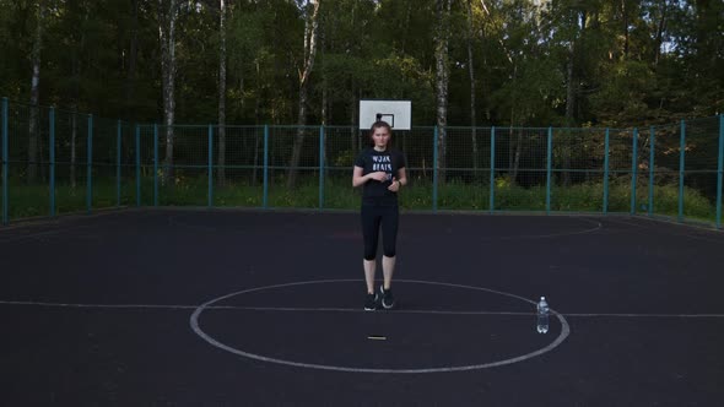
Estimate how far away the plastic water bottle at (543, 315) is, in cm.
500.8
